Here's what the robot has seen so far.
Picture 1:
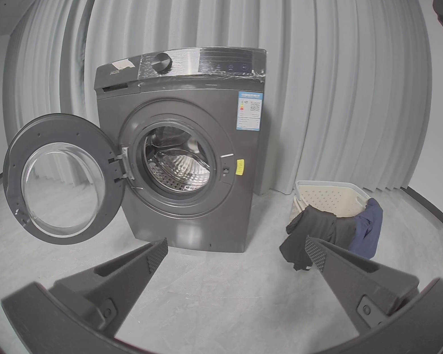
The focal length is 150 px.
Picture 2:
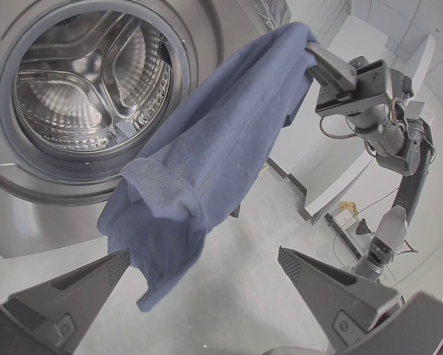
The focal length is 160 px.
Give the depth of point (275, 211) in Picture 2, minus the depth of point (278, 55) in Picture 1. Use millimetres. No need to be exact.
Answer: 780 mm
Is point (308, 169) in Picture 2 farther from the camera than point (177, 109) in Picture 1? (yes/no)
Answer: yes
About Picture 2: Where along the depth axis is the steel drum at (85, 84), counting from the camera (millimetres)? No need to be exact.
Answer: approx. 317 mm
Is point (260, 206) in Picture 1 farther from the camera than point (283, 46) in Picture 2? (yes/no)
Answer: yes
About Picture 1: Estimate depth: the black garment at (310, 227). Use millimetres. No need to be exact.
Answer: approx. 467 mm
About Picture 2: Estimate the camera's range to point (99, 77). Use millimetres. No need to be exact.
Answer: approx. 334 mm
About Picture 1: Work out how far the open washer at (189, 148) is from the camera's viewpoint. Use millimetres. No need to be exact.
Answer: approx. 789 mm
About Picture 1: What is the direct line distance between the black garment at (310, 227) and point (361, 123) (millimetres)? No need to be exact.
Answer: approx. 1084 mm
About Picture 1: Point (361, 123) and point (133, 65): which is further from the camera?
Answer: point (361, 123)
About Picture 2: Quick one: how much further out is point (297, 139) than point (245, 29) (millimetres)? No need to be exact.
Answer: approx. 2059 mm
